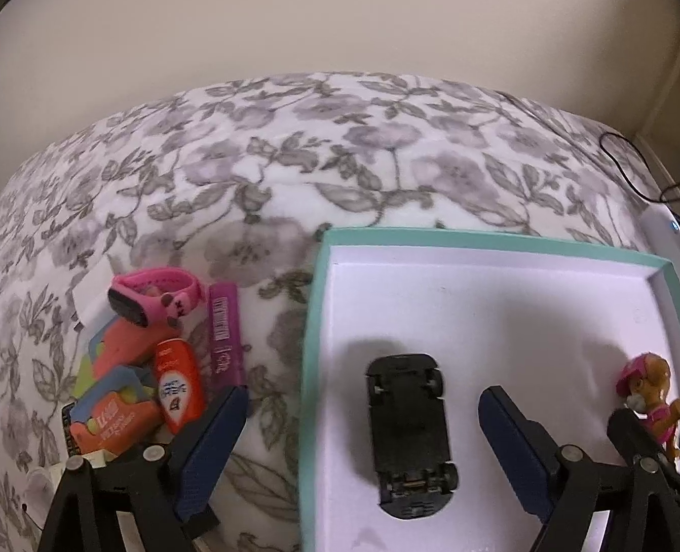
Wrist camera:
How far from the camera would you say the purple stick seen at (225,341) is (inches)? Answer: Around 6.4 inches.
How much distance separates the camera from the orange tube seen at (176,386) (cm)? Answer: Maybe 14.0 centimeters.
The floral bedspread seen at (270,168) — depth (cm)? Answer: Depth: 24.4 centimeters.
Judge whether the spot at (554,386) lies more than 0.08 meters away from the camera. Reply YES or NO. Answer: YES
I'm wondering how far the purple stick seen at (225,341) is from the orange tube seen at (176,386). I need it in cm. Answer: That's roughly 3.8 centimeters.
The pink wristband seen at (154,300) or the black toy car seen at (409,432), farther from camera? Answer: I think the pink wristband.
